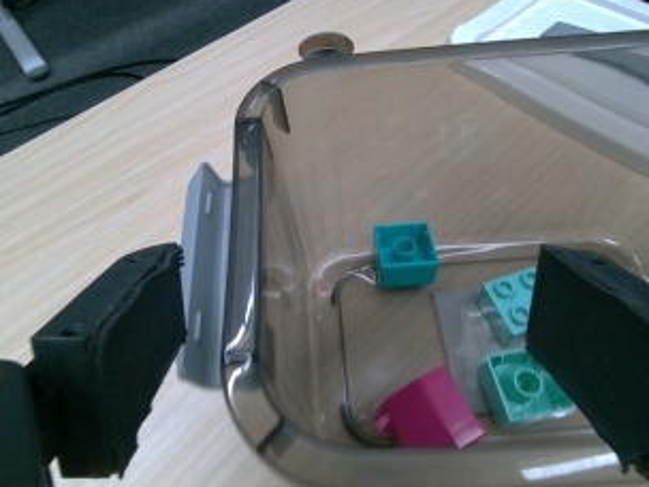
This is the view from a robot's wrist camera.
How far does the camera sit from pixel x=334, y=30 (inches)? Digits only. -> 17.0
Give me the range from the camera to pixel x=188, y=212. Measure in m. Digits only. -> 0.179
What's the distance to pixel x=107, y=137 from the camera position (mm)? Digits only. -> 366
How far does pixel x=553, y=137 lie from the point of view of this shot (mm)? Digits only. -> 233
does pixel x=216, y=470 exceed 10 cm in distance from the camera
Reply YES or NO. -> YES.
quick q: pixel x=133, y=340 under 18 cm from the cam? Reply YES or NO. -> YES.
